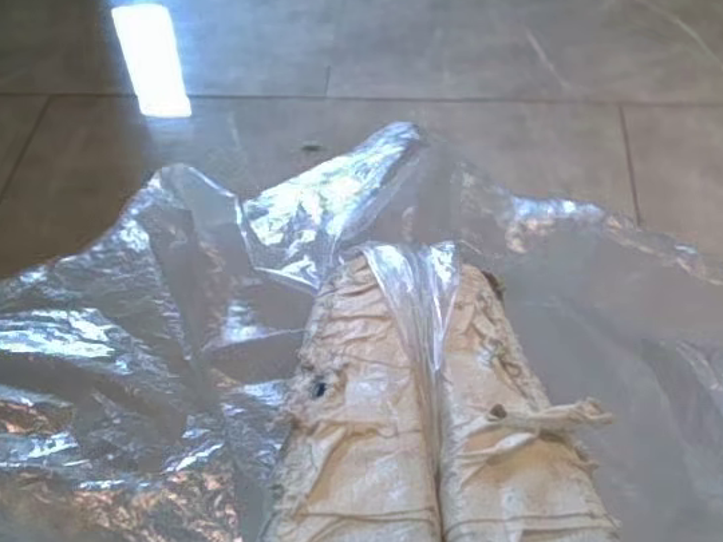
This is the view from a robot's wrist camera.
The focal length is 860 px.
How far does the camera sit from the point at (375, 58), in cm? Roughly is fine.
132
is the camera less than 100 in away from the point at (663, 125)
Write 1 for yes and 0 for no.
1
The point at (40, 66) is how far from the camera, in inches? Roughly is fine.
53
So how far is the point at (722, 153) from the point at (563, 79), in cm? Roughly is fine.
25
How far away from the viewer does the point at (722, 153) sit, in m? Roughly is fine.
1.15
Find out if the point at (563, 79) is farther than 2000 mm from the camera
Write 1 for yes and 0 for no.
0
